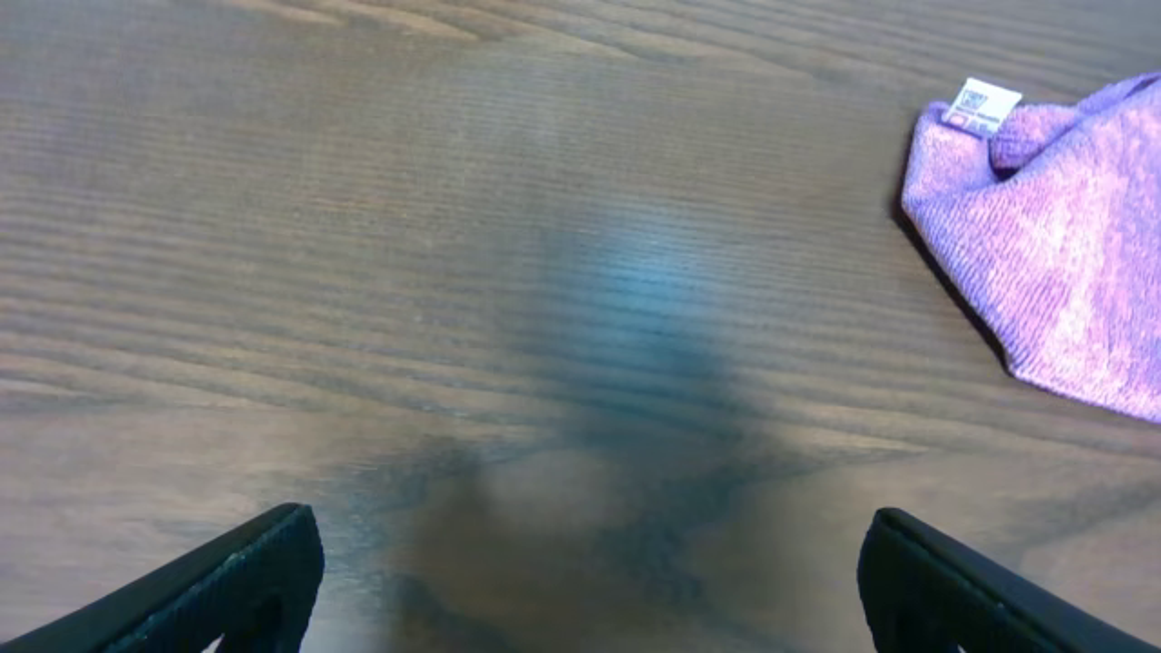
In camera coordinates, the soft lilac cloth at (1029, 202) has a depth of 23 cm.
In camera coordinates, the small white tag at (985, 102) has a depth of 26 cm.
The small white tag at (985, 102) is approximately 2 cm in width.
